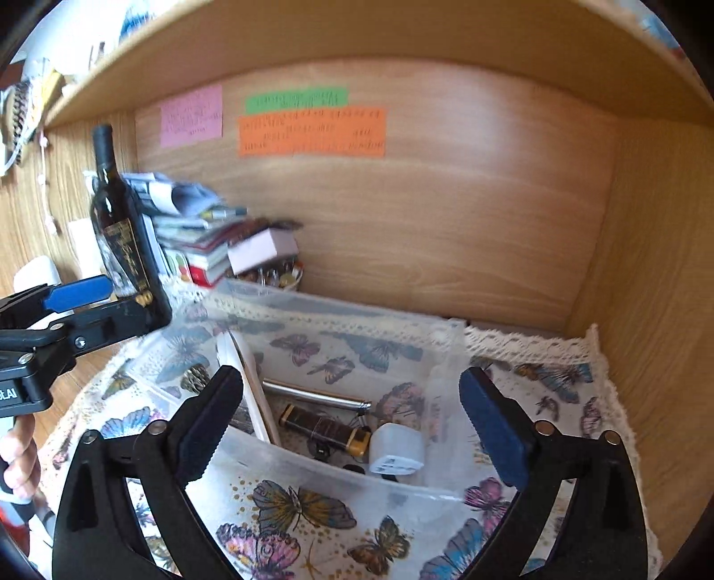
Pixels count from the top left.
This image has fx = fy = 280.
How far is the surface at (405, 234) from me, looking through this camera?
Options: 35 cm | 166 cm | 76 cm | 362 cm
35 cm
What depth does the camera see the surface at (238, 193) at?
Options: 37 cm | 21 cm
37 cm
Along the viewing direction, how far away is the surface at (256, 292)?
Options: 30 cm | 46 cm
30 cm
